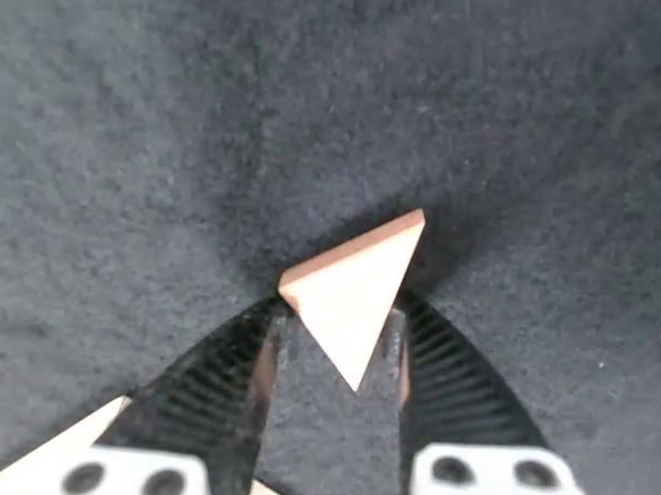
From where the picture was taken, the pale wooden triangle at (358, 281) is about 10.9 cm away.
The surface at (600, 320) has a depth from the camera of 12.6 cm.
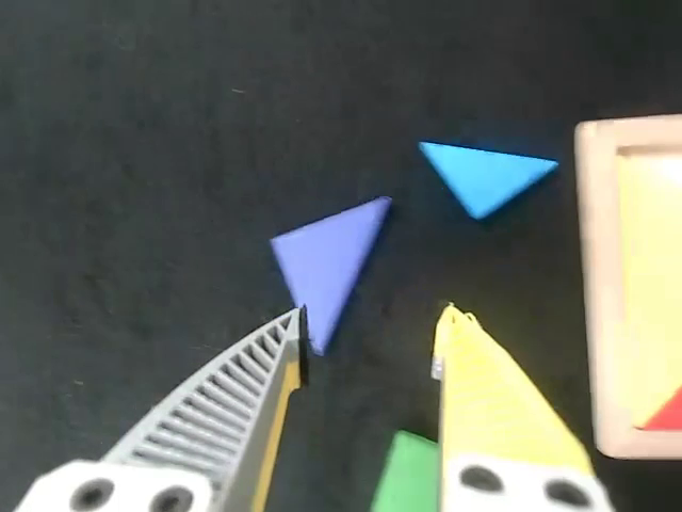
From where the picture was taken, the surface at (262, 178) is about 19.3 cm away.
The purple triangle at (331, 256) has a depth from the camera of 18.2 cm.
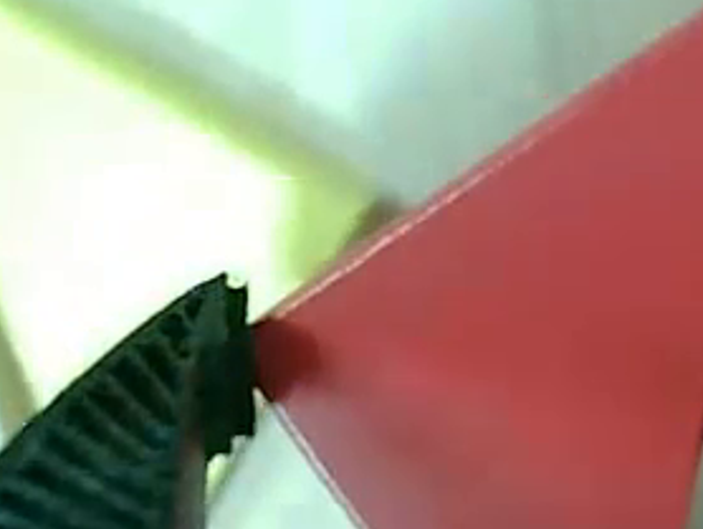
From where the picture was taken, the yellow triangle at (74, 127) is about 14.4 cm away.
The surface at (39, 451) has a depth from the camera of 10.1 cm.
